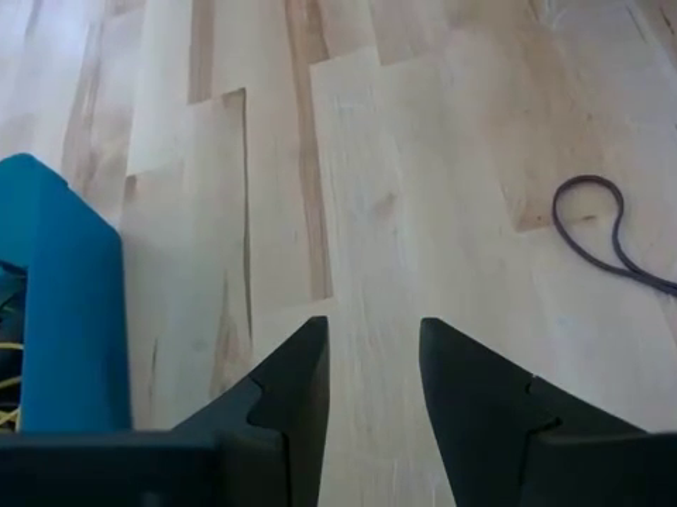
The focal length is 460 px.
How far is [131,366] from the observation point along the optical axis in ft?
0.780

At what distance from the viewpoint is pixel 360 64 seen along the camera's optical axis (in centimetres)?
27.5

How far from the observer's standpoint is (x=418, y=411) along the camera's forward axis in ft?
0.617

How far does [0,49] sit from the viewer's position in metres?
0.410

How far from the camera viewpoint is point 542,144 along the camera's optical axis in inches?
8.64

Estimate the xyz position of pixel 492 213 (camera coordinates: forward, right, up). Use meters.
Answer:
(0.213, 0.072, 0.019)

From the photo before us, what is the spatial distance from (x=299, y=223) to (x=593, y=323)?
5.64 inches

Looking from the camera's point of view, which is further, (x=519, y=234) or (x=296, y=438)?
(x=519, y=234)

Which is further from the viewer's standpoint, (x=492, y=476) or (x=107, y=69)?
(x=107, y=69)

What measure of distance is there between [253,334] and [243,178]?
0.095 metres

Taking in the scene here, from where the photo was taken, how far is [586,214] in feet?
0.656

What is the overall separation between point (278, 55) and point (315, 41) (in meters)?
0.026

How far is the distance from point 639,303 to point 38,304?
0.245m

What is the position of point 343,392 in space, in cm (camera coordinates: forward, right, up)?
(20.1, 0.2, -6.1)

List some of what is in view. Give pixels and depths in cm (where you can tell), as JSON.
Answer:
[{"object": "dark band", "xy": [612, 240]}, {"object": "blue bin", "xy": [6, 310], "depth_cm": 23.3}]

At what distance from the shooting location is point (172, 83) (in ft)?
1.046

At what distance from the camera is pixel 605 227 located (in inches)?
7.70

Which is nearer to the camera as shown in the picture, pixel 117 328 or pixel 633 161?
pixel 633 161
